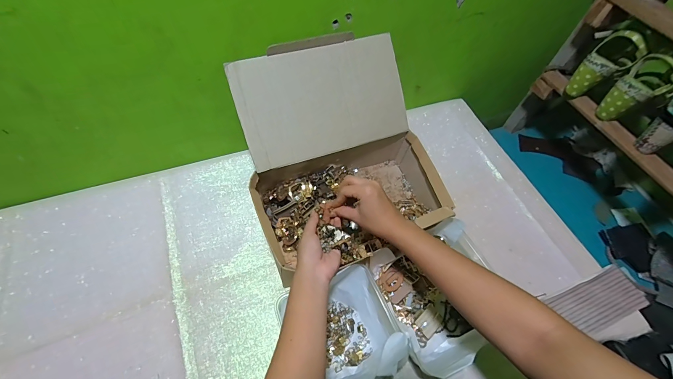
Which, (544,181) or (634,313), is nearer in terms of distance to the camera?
(634,313)

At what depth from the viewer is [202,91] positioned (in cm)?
53.8

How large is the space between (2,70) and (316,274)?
508 millimetres

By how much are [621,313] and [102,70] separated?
963 mm

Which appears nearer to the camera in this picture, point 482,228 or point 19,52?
point 19,52

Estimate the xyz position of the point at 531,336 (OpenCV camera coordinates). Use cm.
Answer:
(20.1, 15.1, 30.7)

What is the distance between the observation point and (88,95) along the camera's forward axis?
0.478m

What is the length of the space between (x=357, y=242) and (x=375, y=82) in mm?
308

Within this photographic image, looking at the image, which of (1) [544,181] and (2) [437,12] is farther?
(1) [544,181]

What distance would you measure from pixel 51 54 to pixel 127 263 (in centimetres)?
34.9

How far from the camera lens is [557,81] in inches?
29.26

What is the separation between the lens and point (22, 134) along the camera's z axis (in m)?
0.484

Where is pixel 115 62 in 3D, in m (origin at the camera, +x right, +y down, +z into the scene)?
(-0.336, -0.192, 0.453)

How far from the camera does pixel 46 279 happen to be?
20.50 inches

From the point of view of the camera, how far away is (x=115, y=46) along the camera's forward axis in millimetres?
435

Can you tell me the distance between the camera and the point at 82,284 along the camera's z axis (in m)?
0.520

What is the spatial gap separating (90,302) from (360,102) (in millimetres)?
601

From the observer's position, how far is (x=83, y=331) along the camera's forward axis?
0.489 metres

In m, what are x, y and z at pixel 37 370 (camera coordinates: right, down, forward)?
(-0.457, 0.277, 0.456)

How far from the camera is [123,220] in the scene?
1.949 ft

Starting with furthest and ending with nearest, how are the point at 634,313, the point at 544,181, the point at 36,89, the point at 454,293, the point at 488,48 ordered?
the point at 544,181
the point at 488,48
the point at 634,313
the point at 36,89
the point at 454,293

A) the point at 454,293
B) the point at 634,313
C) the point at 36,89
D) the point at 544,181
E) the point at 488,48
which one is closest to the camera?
the point at 454,293

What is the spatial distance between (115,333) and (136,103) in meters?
0.387
